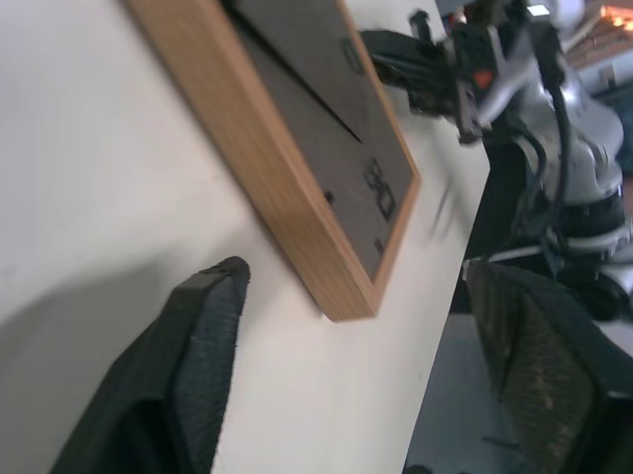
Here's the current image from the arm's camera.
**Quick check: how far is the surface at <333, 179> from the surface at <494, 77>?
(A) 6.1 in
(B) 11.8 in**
A

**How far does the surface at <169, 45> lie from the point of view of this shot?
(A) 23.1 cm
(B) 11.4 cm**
B

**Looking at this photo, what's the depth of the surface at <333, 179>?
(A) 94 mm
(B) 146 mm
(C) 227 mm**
B

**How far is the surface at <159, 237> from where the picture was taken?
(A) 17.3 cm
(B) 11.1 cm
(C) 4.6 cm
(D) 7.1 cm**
B

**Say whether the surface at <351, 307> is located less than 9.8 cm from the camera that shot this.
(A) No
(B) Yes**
A

